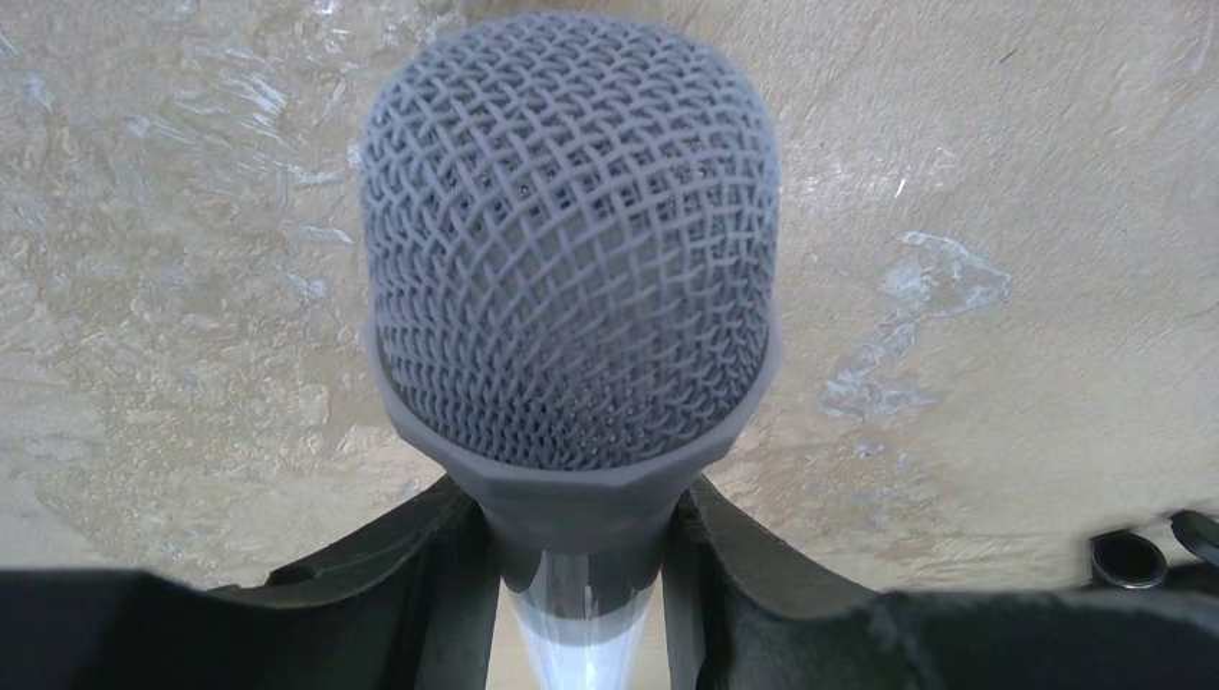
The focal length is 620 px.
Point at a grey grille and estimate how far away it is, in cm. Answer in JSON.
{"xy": [569, 158], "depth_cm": 6.3}
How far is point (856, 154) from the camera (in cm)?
11.7
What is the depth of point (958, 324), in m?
0.15
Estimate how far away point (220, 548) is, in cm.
20.3
